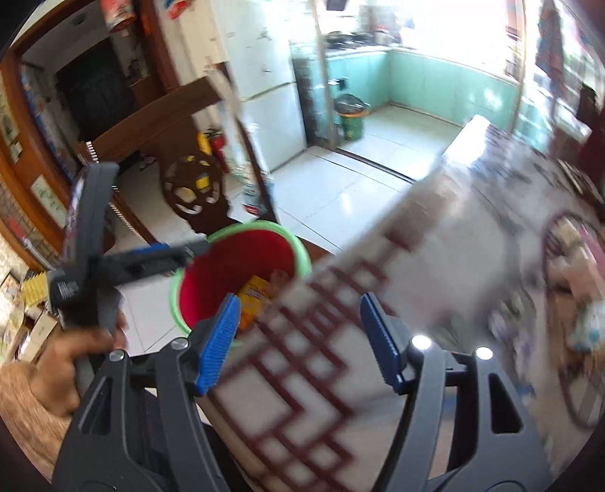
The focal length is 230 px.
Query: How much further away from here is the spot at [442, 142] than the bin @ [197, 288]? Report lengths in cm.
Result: 130.0
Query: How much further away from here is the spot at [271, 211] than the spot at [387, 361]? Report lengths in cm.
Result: 63.8
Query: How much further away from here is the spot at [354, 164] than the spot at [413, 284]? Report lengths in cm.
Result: 141.1
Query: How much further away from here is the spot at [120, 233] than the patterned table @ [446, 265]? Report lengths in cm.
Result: 144.9
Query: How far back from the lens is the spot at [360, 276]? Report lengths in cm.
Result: 24.6
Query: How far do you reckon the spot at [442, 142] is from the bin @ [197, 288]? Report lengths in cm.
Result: 221.3
